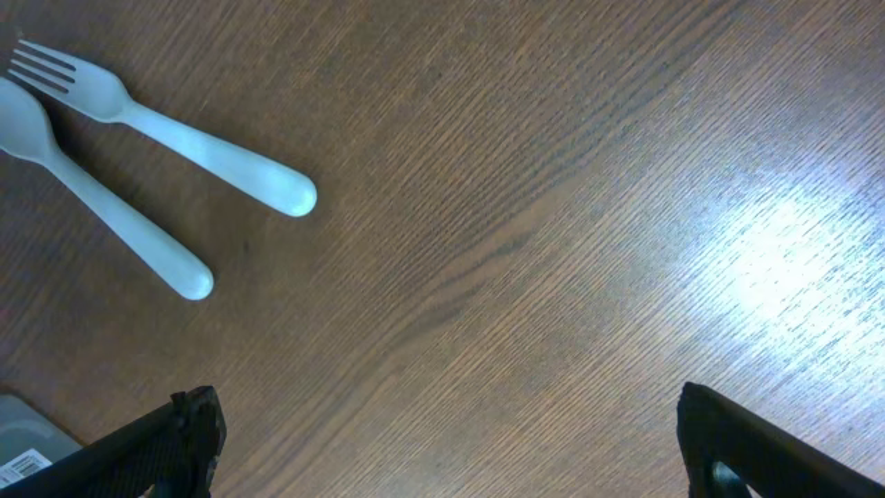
Assuming the fingertips can cover 20 centimetres in a straight line, is the pale plastic spoon @ x=29, y=144 too far for them to reach?
=> Yes.
For lining up with the fork @ x=93, y=91, which lateral direction is correct for the gripper?
=> Left.
